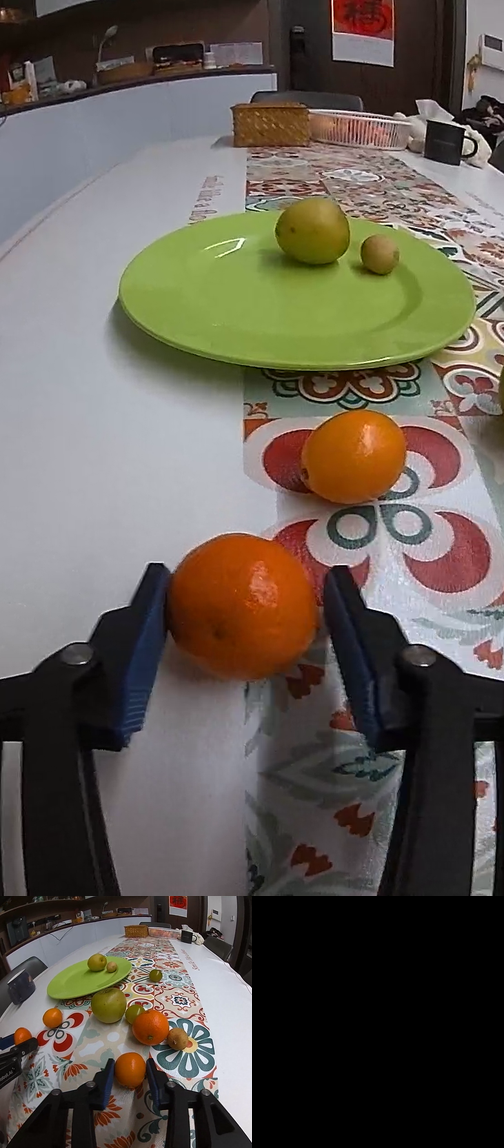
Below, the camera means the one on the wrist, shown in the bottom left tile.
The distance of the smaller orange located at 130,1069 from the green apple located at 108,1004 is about 8.1 centimetres.
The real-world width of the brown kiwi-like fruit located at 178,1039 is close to 2.5 centimetres.
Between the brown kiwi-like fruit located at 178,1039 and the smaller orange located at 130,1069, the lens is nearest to the smaller orange.
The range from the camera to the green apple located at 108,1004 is 14.2 centimetres.
